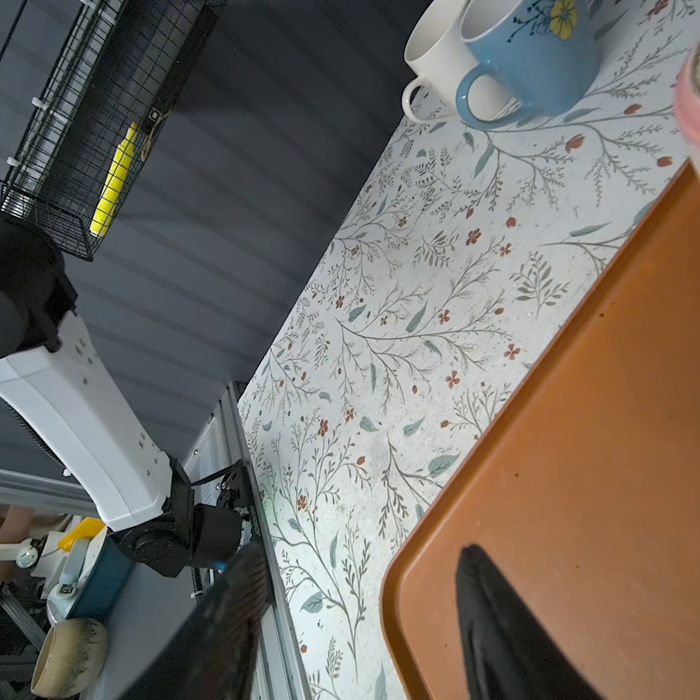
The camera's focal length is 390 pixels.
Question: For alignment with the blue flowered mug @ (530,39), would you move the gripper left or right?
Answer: right

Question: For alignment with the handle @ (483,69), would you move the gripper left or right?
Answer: right

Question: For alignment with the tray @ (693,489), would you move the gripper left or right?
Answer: right

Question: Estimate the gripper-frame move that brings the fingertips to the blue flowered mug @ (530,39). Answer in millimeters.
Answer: 131 to the right, then 144 up, then 294 forward

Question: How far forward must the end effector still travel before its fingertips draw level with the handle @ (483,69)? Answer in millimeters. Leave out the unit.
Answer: 315

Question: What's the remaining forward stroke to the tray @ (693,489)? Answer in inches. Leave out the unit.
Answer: 2.9

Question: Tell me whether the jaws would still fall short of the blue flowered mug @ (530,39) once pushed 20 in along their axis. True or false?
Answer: False.

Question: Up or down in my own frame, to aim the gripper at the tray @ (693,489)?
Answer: down

